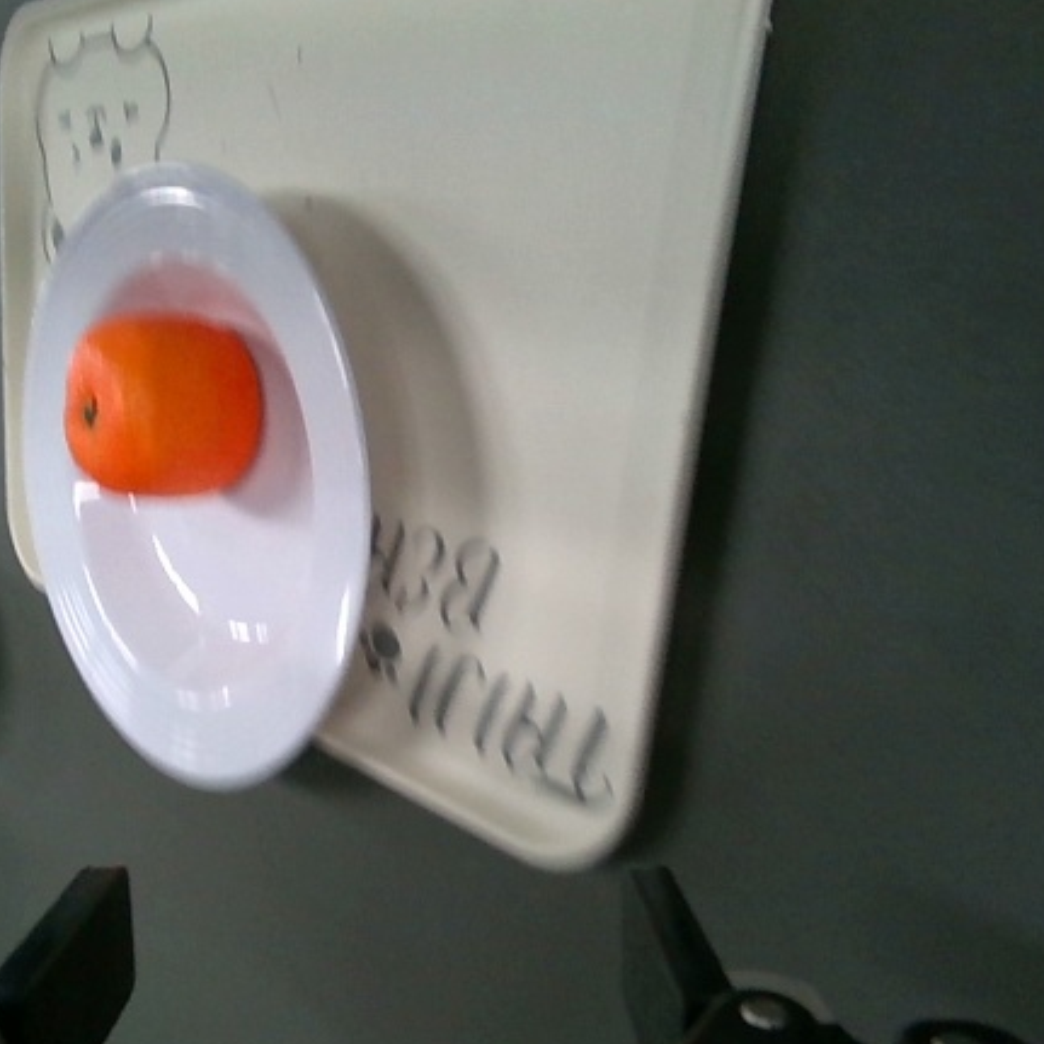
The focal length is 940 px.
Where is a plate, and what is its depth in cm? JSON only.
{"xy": [204, 611], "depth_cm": 38.2}
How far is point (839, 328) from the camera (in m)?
0.212
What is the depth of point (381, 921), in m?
0.350
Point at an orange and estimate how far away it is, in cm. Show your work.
Position in the image: (161, 417)
Endpoints: (66, 404), (260, 404)
Apparent span = 260 - 66 = 194 px
True span ≈ 6.6 cm
Depth = focal length × true span / apparent span = 940 × 6.6 / 194 = 32.0 cm
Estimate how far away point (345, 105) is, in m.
0.304
